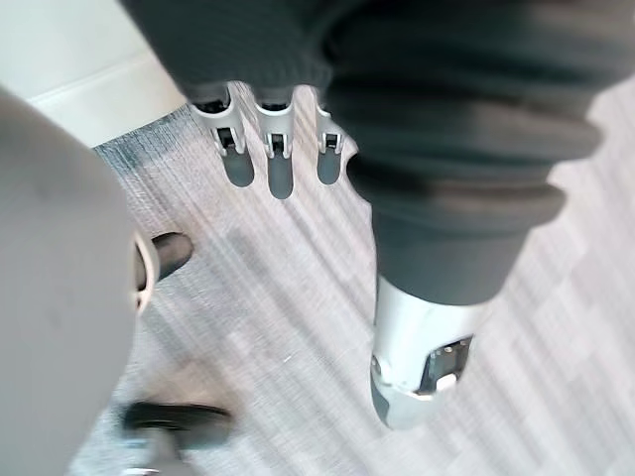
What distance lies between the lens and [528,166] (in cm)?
8.2

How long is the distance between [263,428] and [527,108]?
2.191ft

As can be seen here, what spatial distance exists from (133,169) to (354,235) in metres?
0.44

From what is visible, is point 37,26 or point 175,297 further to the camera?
point 175,297

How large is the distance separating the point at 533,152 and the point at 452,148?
0.071ft

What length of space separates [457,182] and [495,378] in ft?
2.81

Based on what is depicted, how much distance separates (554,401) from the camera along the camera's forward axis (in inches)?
32.12

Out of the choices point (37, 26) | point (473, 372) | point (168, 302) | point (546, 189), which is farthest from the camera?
point (473, 372)

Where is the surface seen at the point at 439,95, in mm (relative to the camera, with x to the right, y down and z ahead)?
(28, -37, 74)

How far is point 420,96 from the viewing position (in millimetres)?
75

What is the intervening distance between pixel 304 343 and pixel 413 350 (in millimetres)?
524

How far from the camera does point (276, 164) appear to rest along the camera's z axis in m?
0.21

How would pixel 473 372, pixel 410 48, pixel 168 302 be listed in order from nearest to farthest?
pixel 410 48 < pixel 168 302 < pixel 473 372

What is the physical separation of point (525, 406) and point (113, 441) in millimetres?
931

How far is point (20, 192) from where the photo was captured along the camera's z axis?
13.3 cm

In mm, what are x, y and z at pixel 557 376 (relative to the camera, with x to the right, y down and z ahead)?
(642, 361, 825)

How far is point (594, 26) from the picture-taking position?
0.06 meters

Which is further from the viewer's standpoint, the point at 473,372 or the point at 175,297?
the point at 473,372

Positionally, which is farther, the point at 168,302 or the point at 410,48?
the point at 168,302

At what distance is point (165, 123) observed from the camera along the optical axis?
0.55 metres

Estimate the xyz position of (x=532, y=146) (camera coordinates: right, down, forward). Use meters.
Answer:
(0.053, -0.025, 0.077)

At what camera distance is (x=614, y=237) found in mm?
966

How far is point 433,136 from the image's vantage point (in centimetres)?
7.6
